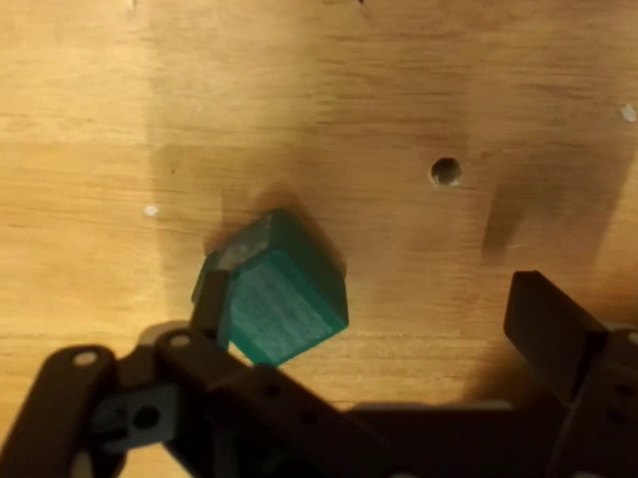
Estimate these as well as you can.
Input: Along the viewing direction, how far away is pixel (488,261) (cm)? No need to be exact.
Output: Estimated at 19 cm.
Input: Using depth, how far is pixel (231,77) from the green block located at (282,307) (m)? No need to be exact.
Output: Around 0.07 m, point to point.
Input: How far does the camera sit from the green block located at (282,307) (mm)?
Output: Approximately 166 mm.
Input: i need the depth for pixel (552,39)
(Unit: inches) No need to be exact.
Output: Somewhere near 6 in.
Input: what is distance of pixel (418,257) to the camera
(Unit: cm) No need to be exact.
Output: That's 19 cm.
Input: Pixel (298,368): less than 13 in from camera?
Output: yes
